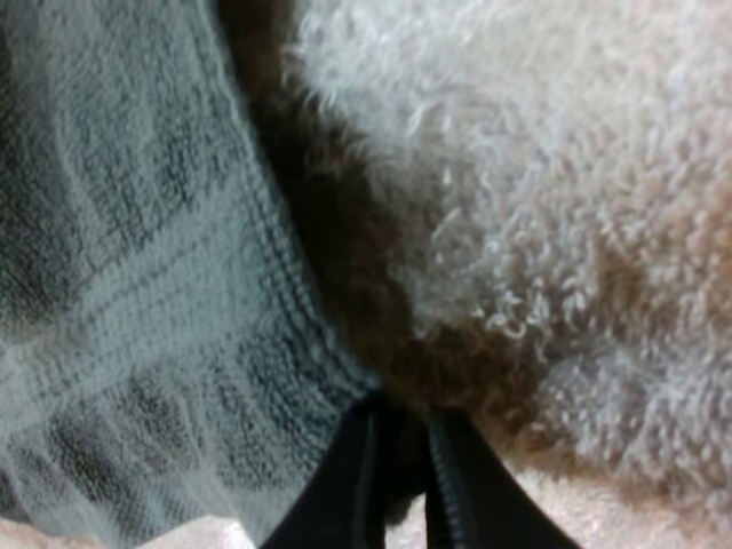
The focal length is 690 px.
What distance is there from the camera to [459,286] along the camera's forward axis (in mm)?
113

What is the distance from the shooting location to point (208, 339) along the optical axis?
0.146m

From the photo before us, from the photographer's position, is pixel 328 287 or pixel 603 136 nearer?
pixel 603 136

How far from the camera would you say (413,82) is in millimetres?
102

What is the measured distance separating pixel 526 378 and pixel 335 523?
5.2cm

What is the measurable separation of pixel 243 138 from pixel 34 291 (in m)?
0.088

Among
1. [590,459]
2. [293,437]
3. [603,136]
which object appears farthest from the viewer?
[293,437]

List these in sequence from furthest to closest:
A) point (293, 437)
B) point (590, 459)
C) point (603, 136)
point (293, 437), point (590, 459), point (603, 136)

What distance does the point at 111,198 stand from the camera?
5.82 inches

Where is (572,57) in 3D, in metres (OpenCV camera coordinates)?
(0.025, -0.029, 0.088)

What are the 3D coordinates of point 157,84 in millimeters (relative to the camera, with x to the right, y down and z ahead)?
(-40, -37, 128)

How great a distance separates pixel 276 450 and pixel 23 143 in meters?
0.088

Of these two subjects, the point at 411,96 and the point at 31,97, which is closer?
the point at 411,96

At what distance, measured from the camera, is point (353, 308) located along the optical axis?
126 millimetres

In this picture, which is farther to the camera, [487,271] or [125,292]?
[125,292]

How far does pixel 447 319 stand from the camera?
11.8 cm

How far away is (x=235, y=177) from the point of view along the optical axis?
125 mm

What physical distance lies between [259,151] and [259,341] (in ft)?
0.123

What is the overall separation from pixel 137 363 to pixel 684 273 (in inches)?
4.85

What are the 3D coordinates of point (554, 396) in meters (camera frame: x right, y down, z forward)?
(0.029, 0.018, 0.113)

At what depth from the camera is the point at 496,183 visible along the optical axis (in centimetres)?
10.2

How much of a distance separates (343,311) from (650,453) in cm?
5.6

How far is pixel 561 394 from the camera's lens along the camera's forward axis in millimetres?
112
